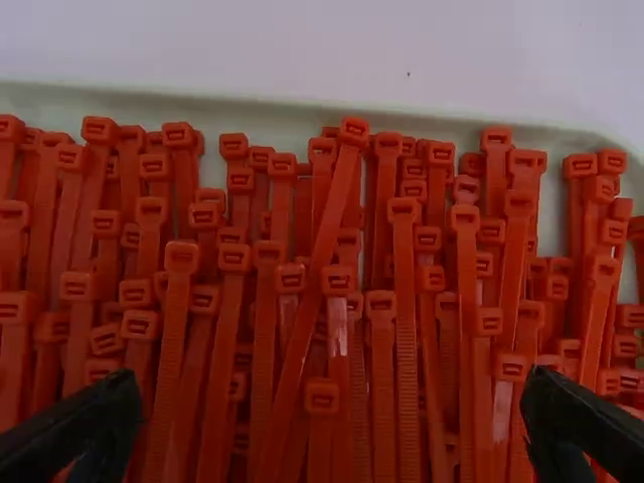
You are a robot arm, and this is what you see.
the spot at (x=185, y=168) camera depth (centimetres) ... 12.9
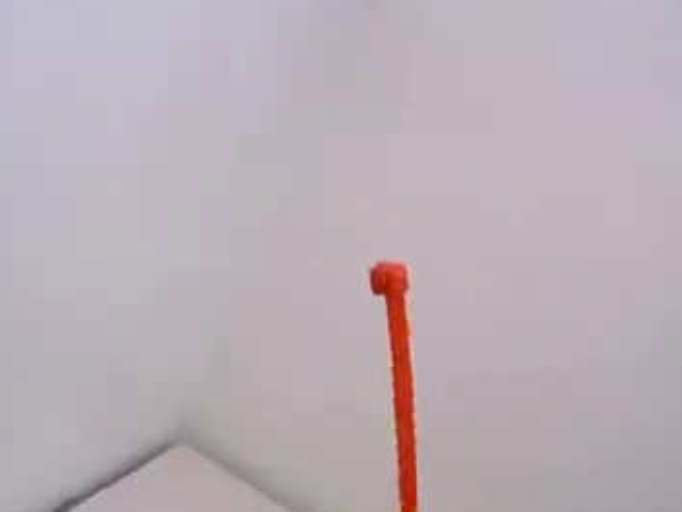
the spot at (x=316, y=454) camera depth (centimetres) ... 98.9
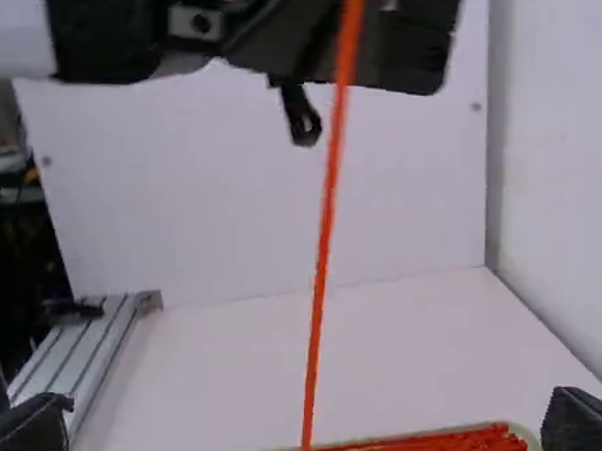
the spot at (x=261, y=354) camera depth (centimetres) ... 76.6
